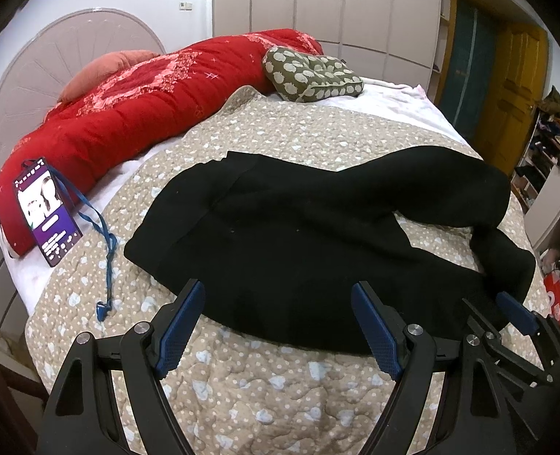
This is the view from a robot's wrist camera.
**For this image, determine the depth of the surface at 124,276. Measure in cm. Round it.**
approx. 19 centimeters

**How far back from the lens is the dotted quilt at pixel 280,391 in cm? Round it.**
approx. 14 centimeters

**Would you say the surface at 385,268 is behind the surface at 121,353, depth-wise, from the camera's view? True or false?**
true

